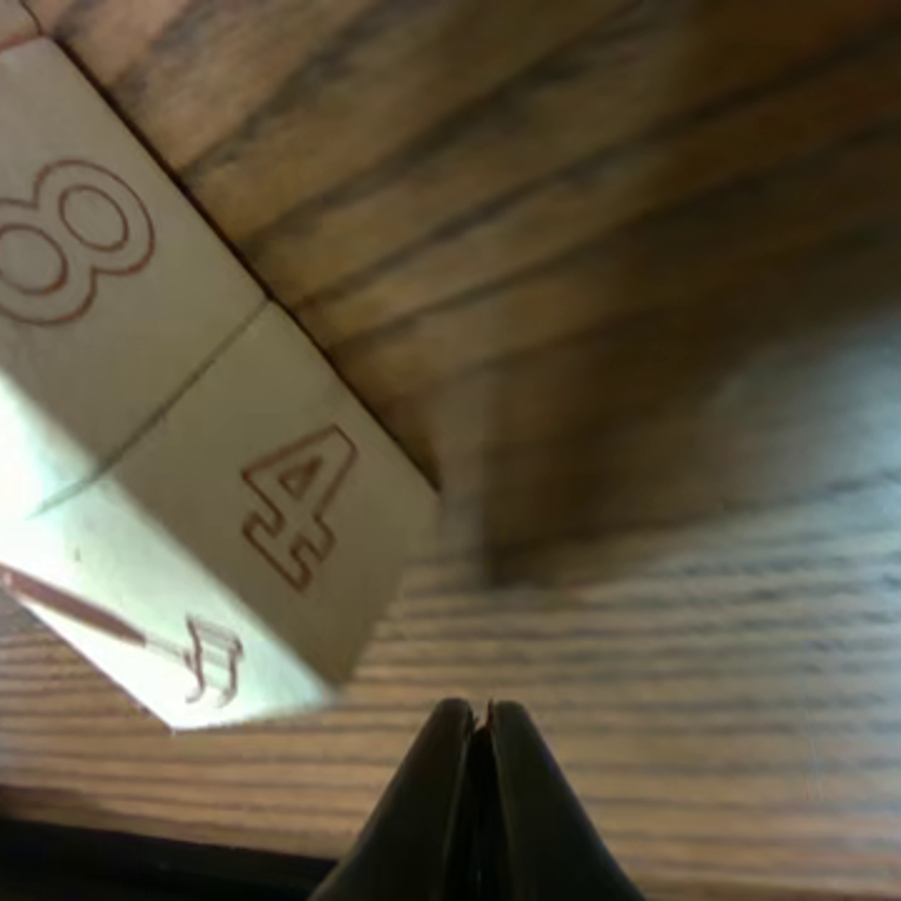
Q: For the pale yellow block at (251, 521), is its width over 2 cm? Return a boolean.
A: True
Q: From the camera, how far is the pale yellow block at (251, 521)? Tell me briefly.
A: Approximately 7.6 cm.
